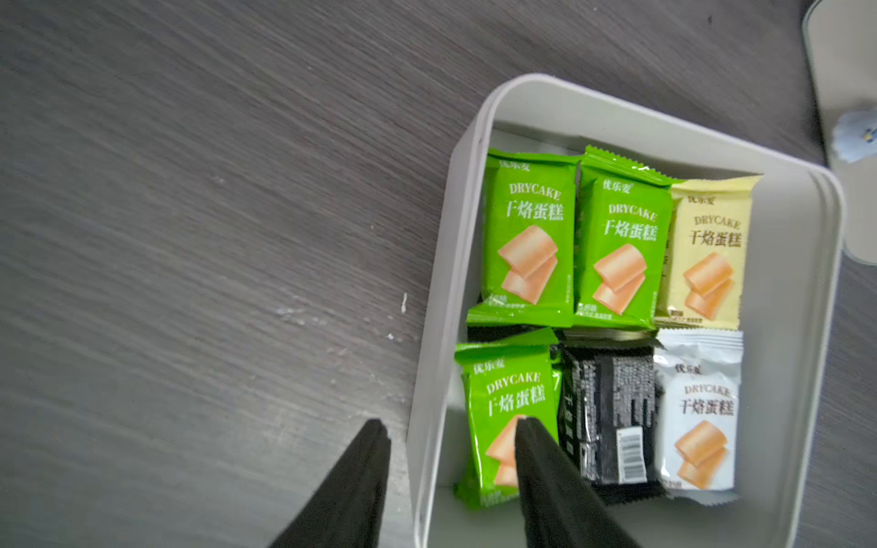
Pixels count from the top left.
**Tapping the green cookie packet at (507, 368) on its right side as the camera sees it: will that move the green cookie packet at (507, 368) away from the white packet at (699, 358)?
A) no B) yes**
B

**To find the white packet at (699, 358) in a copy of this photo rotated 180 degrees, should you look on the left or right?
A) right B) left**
B

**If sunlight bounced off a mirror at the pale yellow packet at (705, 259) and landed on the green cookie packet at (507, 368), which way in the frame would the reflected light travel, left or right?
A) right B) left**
B

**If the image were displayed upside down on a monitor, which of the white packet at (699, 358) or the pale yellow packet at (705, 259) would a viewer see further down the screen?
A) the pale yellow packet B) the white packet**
A

